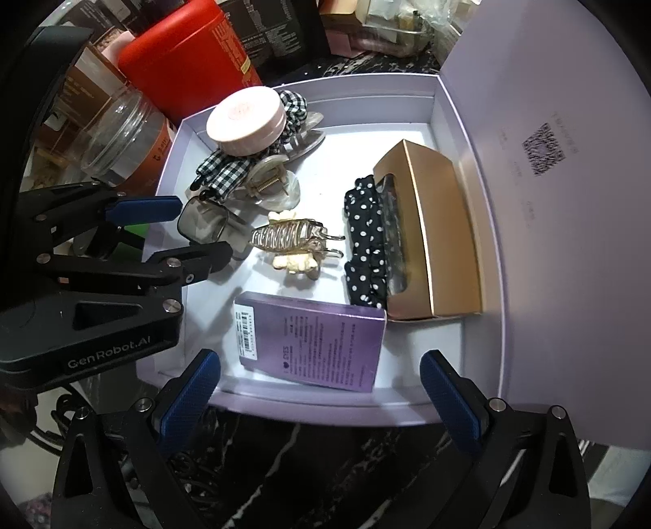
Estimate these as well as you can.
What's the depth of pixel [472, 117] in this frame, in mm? Approximately 107 mm.
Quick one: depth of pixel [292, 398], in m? Approximately 0.134 m.
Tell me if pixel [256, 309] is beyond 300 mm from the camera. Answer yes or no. No.
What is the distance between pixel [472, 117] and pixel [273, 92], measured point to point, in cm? Approximately 12.2 cm.
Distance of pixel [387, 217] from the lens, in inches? Approximately 5.5 in.
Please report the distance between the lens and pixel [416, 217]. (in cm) Approximately 11.7 cm.
